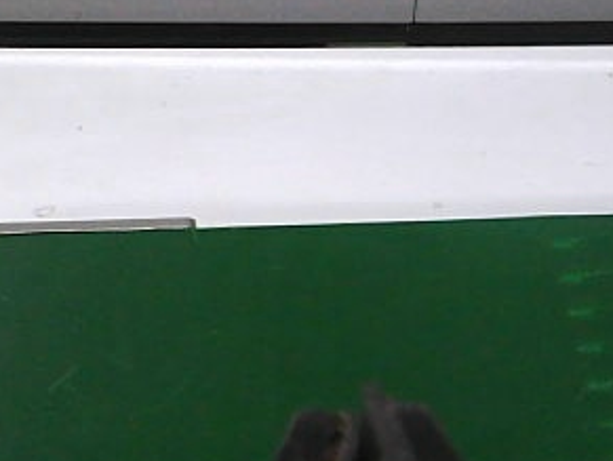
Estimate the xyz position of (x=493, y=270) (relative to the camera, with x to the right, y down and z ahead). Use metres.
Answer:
(0.068, 0.014, 0.369)

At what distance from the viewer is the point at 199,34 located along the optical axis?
0.557m

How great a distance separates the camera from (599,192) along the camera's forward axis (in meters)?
0.488

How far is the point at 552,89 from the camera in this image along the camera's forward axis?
0.535 m

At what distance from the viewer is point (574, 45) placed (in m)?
0.561

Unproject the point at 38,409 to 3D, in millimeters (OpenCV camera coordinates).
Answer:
(-85, 57, 332)

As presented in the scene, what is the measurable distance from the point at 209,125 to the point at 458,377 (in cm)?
22.4

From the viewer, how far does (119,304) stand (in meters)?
0.358

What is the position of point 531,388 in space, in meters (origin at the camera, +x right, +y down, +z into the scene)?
(0.074, 0.052, 0.336)

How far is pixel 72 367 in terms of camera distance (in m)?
0.342

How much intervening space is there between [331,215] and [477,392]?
0.527ft

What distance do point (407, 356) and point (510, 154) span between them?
0.624 feet

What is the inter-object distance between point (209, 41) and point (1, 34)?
108 mm

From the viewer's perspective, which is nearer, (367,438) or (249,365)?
(367,438)

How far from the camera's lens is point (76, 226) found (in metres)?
0.379

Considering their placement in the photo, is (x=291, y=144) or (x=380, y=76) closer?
(x=291, y=144)

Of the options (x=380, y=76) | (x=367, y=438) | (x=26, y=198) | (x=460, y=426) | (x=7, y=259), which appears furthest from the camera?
(x=380, y=76)

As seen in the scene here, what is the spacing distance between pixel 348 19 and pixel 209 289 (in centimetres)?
24.0

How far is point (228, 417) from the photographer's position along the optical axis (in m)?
0.330

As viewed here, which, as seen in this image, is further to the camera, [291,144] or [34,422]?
[291,144]

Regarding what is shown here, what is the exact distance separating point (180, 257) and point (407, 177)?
0.157 m

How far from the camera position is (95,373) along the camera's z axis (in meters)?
0.340

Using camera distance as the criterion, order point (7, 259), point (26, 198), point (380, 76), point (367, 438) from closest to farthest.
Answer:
1. point (367, 438)
2. point (7, 259)
3. point (26, 198)
4. point (380, 76)
